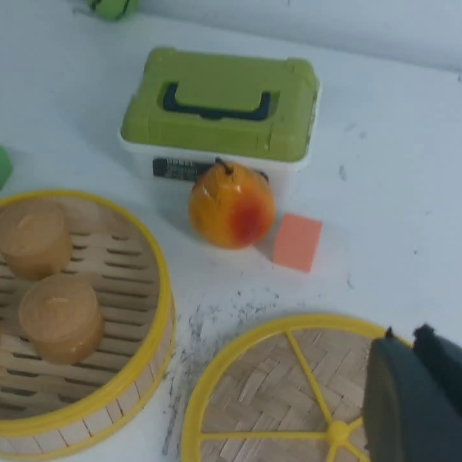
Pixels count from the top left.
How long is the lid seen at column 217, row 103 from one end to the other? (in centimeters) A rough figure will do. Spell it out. Eighteen centimetres.
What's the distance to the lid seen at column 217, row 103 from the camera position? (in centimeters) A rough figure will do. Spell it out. Fifty-seven centimetres.
